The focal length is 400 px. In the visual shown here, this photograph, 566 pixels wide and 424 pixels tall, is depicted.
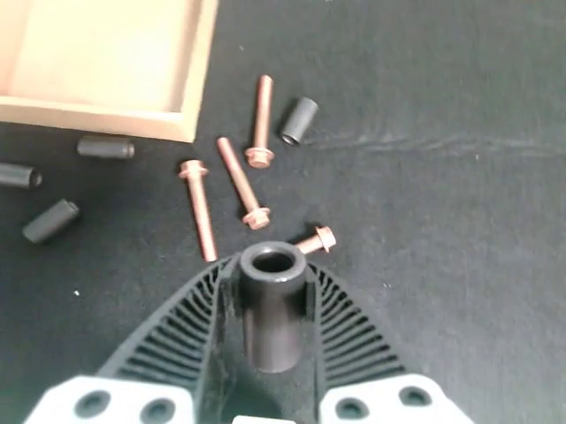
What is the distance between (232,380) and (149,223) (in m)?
0.128

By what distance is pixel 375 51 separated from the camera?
351 mm

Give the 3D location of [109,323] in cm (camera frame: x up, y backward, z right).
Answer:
(-8.3, -28.4, -11.9)

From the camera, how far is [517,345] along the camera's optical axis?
11.74 inches

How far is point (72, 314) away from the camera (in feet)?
0.933

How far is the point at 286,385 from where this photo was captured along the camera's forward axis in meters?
0.280

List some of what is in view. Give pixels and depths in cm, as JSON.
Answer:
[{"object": "sleeve", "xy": [272, 313], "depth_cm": 12.1}]

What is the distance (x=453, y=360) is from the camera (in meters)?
0.291

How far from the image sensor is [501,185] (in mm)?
329

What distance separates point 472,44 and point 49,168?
37.0 cm

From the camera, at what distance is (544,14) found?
1.226 ft

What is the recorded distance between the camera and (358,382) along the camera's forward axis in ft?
0.270

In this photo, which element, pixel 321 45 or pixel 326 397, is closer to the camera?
pixel 326 397

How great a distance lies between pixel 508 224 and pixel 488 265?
3.8 cm

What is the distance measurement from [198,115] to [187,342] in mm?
261

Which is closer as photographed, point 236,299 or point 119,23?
point 236,299

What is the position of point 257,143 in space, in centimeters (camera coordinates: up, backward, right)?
(4.9, -31.6, -1.6)

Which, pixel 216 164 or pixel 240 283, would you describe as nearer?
pixel 240 283
